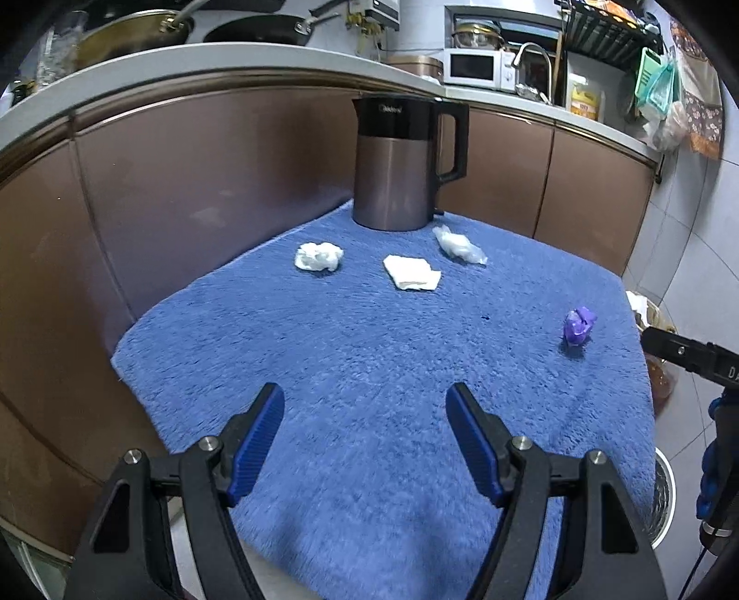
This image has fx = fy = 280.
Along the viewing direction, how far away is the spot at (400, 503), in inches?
6.0 in
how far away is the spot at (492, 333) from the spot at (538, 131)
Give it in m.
0.973 m
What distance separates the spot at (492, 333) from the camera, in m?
0.278 m
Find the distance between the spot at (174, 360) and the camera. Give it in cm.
24.2 cm
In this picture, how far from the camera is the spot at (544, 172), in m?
0.824 m
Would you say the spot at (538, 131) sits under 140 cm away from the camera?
yes
